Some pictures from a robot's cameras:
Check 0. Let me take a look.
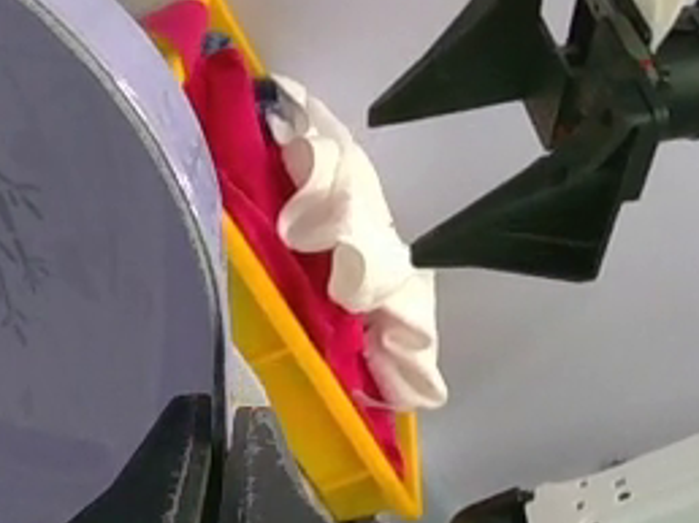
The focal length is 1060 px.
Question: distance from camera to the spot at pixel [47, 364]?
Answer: around 0.174 metres

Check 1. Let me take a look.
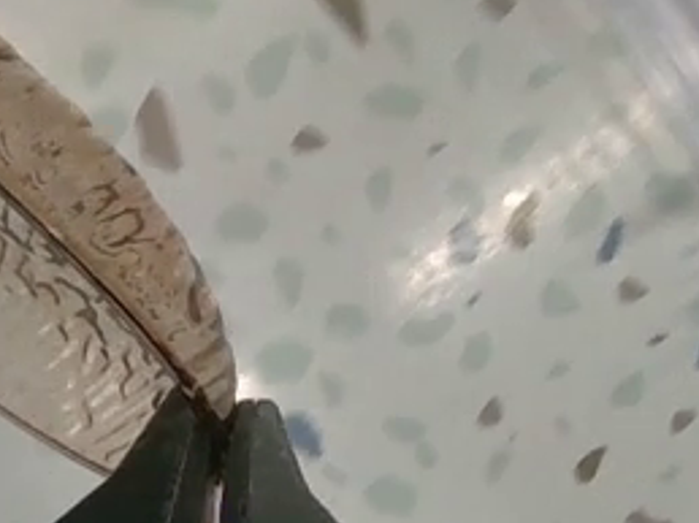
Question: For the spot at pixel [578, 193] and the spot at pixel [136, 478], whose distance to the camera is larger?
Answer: the spot at pixel [578, 193]

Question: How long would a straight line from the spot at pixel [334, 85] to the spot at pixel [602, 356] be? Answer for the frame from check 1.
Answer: around 0.140 metres

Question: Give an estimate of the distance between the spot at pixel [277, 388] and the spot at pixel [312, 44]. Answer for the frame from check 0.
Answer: around 0.283 metres

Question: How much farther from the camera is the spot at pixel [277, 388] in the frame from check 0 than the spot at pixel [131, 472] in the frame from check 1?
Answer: 0.617 metres

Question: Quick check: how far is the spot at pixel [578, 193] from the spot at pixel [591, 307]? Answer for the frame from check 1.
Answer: around 0.042 metres

